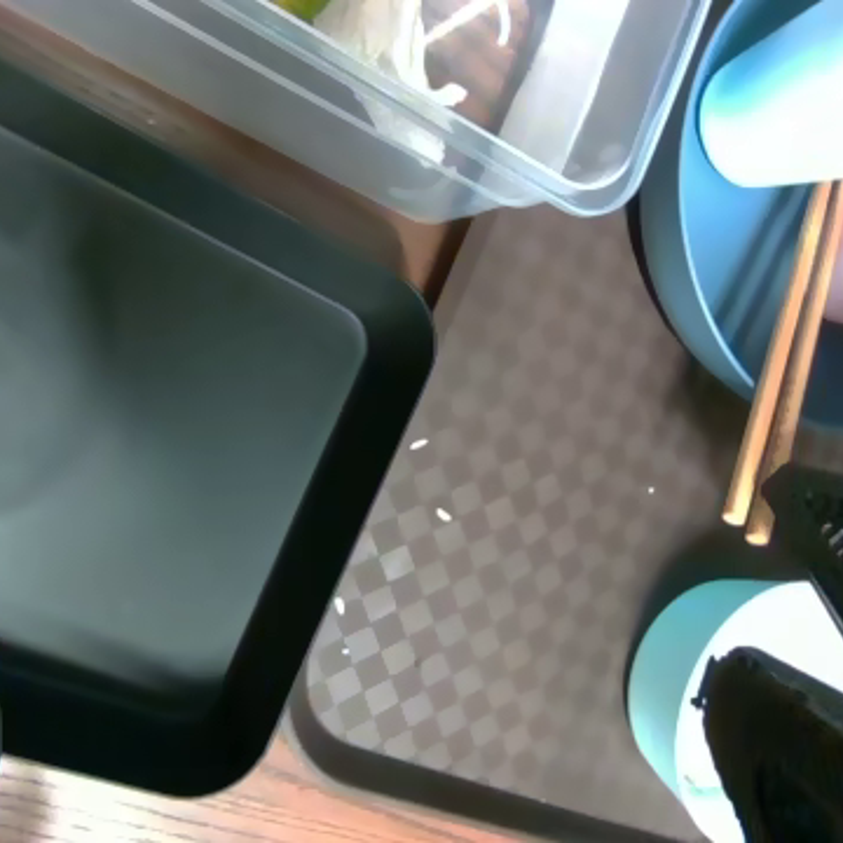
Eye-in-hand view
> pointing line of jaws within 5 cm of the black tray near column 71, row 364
No.
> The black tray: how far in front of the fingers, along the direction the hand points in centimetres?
17.1 cm.
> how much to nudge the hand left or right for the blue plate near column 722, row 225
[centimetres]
17.3 cm to the right.
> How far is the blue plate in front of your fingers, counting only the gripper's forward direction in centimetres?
28.2 cm.
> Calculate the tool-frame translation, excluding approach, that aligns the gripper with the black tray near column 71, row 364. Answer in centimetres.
9.3 cm to the left and 2.4 cm down.
